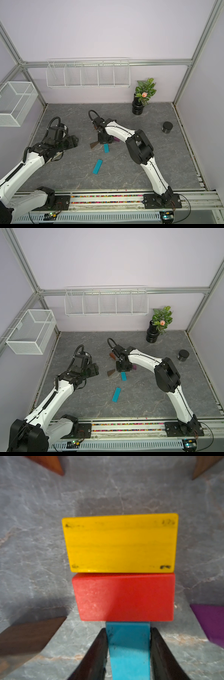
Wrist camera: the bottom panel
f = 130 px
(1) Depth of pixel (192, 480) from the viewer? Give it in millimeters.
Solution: 63 mm.
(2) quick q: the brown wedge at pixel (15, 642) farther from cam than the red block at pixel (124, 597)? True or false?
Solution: True.
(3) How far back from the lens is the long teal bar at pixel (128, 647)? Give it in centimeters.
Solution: Looks like 8.7 cm.
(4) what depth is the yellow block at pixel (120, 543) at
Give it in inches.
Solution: The yellow block at pixel (120, 543) sits about 2.7 in away.
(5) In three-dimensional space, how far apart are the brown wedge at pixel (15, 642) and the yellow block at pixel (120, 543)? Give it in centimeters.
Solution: 10.1 cm or so.
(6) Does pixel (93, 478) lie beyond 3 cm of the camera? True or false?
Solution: True.
